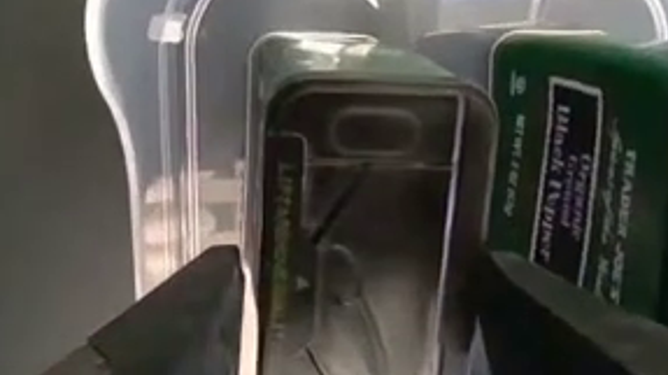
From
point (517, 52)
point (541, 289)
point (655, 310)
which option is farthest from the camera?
point (517, 52)

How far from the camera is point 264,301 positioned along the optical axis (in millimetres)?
99

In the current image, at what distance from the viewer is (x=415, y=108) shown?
0.094 metres

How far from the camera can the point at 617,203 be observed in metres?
0.127

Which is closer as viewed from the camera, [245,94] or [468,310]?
[468,310]

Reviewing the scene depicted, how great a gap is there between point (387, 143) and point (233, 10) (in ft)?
0.283

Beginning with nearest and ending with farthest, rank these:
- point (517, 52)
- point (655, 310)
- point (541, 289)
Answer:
1. point (541, 289)
2. point (655, 310)
3. point (517, 52)

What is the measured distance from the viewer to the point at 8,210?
0.580 feet

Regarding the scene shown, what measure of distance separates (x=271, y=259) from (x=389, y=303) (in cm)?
1.7

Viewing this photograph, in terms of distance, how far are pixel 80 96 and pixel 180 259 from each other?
46 mm

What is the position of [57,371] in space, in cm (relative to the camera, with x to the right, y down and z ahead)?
(-2.6, 1.7, 6.9)

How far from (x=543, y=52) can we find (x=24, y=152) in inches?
4.68

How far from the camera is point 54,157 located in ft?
0.576

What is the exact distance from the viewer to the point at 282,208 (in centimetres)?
9.5

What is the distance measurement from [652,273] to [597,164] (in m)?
0.026

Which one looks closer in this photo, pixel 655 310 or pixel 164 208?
pixel 655 310

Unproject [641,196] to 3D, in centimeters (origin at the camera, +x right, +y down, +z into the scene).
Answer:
(4.7, 0.1, 11.9)

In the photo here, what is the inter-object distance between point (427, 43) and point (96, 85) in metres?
0.078

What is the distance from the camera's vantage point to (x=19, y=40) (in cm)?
16.8

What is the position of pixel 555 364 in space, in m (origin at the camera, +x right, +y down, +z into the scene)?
(0.024, 0.019, 0.083)

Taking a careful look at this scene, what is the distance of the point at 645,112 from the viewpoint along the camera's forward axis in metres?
0.118

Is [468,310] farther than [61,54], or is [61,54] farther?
[61,54]

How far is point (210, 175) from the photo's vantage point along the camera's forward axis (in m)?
0.180
